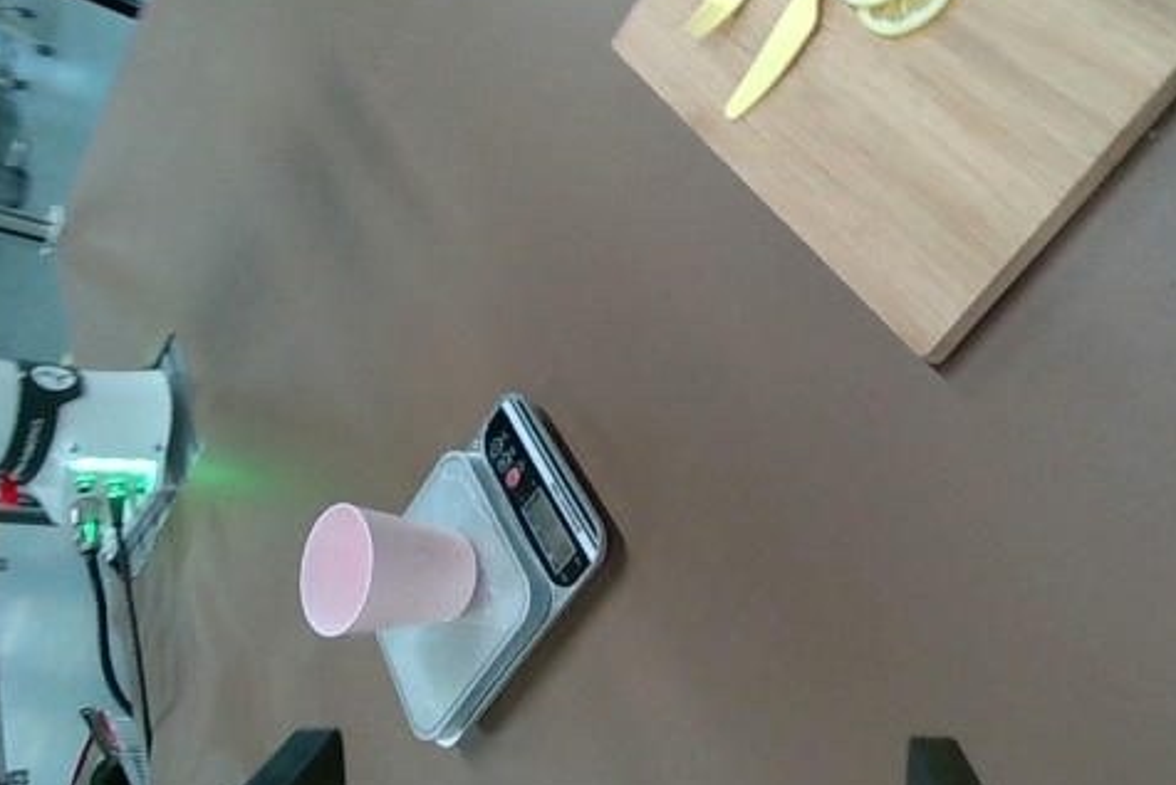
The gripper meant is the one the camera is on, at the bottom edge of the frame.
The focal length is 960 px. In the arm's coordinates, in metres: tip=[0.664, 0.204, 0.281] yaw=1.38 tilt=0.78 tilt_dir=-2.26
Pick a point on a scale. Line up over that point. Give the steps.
Scale: at (493, 605)
Spot straight below the gripper: (1141, 673)
Error right in the image ≈ -0.363 m
Error up in the image ≈ 0.037 m
Image right, in the arm's axes = (cos(yaw), sin(yaw)) = (cos(1.38), sin(1.38)) = (0.190, 0.982)
Image up, in the arm's axes = (-sin(yaw), cos(yaw)) = (-0.982, 0.190)
Move = error right * image right + error up * image up = -0.363 * (0.190, 0.982) + 0.037 * (-0.982, 0.190) = (-0.105, -0.349) m
Target = tip + move = (0.664, 0.204) + (-0.105, -0.349) = (0.559, -0.145) m
Distance to move = sqrt((-0.105)^2 + (-0.349)^2) = 0.364 m
Lined up to begin with (within 0.02 m)? 0.364 >= 0.02, so no
